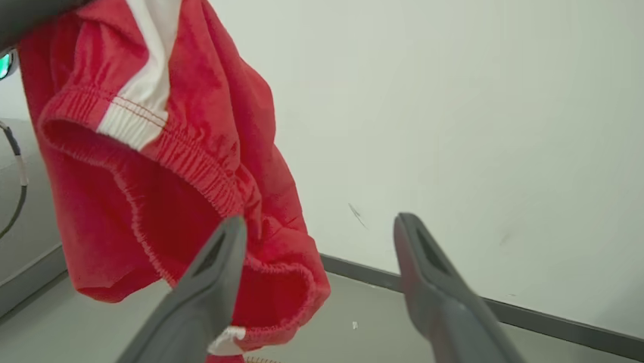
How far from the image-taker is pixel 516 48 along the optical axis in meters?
0.447

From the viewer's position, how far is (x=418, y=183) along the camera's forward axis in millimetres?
593

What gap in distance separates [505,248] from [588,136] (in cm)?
19.5

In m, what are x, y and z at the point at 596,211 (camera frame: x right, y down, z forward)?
(0.343, 0.037, 0.475)

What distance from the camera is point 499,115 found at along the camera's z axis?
1.603 feet

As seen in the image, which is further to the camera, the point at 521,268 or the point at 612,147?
the point at 521,268

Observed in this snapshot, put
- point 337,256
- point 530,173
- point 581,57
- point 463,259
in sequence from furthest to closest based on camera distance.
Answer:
point 337,256, point 463,259, point 530,173, point 581,57

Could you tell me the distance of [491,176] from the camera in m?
0.528

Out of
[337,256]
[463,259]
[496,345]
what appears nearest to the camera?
[496,345]

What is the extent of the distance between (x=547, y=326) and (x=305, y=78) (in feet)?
1.816

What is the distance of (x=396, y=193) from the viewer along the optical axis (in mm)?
625

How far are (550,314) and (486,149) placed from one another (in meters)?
0.289

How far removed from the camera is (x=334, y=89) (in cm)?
59.8

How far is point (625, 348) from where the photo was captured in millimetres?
539

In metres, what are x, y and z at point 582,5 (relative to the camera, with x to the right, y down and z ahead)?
(0.264, -0.178, 0.398)

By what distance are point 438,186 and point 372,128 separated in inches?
5.25

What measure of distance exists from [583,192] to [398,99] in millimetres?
262

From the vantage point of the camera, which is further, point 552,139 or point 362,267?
point 362,267

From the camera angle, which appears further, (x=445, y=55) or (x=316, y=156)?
(x=316, y=156)

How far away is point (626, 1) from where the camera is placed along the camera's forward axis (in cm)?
37.8

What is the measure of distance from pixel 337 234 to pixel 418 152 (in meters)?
0.241

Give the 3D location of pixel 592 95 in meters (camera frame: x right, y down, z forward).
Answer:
(0.297, -0.094, 0.427)

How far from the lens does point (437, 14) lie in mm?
477
